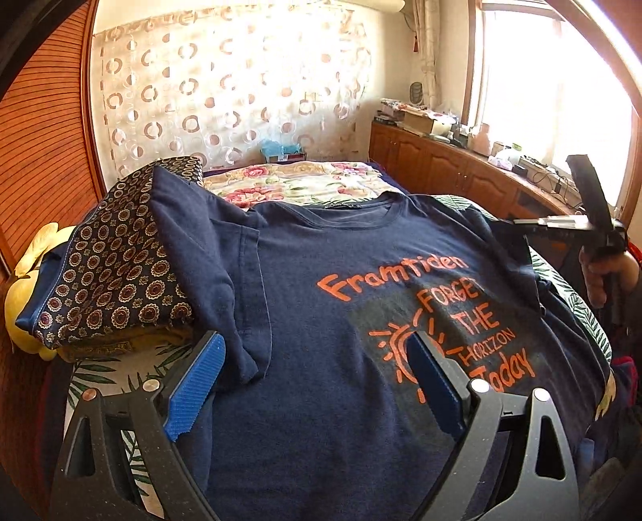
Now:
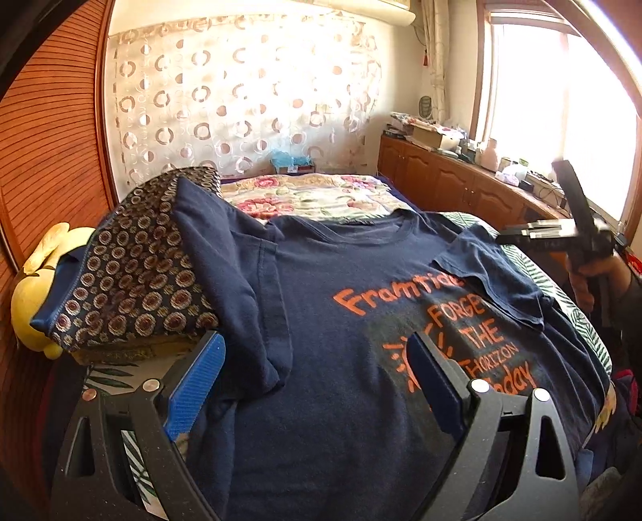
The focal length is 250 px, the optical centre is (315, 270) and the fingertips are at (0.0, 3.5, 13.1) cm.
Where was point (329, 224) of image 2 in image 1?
[314, 209]
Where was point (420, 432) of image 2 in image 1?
[409, 426]
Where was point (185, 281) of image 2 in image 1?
[160, 271]
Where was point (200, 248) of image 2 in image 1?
[175, 237]
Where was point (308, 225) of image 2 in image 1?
[292, 210]
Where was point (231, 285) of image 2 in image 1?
[206, 274]
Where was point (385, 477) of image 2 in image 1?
[372, 474]
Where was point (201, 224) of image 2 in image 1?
[177, 213]
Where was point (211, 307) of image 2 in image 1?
[185, 296]
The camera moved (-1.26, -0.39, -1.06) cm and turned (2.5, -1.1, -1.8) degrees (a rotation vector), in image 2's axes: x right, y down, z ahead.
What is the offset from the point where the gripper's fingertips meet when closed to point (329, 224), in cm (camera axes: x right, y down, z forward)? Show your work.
In image 1: (314, 209)
Lens distortion: small
Corrected for the turn = (314, 209) rotated by (-2.5, 1.1, 1.8) degrees = (321, 221)
Parallax in x = 321 - 329 = -8 px, too small to triangulate
Depth ≈ 35.2 cm
Right of the camera = (x - centre x) · depth / focal length = (329 - 315) · 35.2 / 250 = 2.0 cm
Down from the camera = (y - centre y) · depth / focal length = (224 - 270) · 35.2 / 250 = -6.5 cm
From the fingertips = (right, down, depth) - fingertips = (2.0, -6.5, 35.2) - (0.0, 3.5, 13.1) = (2.0, -10.0, 22.1) cm
If I closed now, would that point be between the fingertips? no
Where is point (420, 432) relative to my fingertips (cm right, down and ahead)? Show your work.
In image 1: (409, 426)
Lens distortion: too large to triangulate
Depth ≈ 14.1 cm
Right of the camera ≈ 7.7 cm
Down from the camera ≈ 11.8 cm
From the fingertips = (right, down, depth) - fingertips = (7.7, 11.8, 14.1) - (0.0, 3.5, 13.1) = (7.7, 8.3, 1.0) cm
If I closed now, would that point be between the fingertips? no
